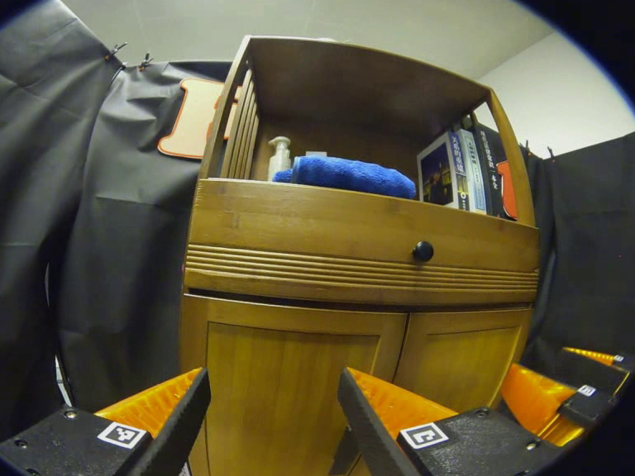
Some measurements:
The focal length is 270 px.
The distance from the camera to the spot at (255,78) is 21 inches.
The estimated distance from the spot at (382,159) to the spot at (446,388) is 26 inches.
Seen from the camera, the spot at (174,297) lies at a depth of 22 inches.
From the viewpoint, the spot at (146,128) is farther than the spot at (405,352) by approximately 11 inches.
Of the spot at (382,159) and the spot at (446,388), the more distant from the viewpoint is the spot at (382,159).
